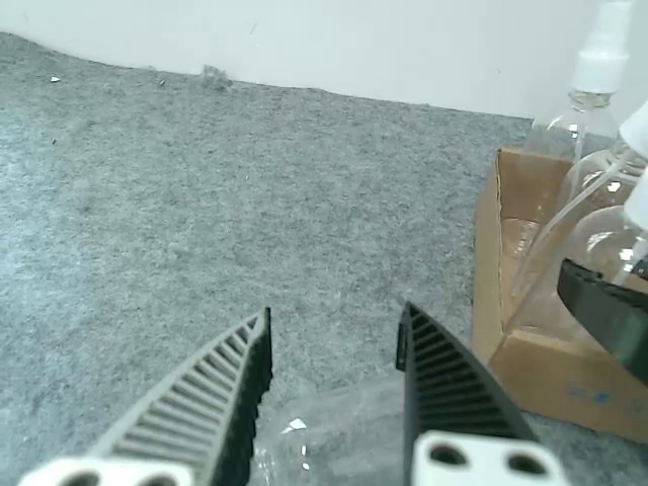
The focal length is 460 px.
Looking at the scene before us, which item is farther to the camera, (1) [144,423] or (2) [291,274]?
(2) [291,274]

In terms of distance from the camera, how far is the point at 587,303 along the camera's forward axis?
16.5 centimetres

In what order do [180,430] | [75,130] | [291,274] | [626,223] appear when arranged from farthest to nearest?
[75,130] > [291,274] > [626,223] > [180,430]

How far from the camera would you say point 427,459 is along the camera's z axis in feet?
0.225

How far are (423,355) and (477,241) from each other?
21.9 centimetres

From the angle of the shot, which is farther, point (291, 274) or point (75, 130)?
point (75, 130)

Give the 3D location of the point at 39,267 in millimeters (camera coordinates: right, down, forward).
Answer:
(-172, 14, 278)

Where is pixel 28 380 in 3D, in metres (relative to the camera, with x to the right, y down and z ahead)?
(-0.145, 0.067, 0.225)

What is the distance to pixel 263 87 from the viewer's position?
1.509ft

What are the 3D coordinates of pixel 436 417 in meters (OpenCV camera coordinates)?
(0.020, 0.031, 0.082)

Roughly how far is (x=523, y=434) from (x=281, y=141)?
1.122 feet

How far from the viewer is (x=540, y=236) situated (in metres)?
0.260

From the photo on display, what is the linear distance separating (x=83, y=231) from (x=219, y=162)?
0.370 feet

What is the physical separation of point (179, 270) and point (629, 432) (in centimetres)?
25.1

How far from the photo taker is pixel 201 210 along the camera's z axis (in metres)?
0.322

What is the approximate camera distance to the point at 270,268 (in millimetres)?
284

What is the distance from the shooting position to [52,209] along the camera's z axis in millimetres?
316

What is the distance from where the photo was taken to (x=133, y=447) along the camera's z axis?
0.079m

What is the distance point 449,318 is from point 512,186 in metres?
0.112

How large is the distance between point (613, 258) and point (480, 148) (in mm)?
237

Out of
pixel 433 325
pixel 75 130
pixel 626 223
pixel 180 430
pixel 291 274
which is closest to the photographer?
pixel 180 430

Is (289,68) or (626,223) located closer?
(626,223)

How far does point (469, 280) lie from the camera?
28.5 cm
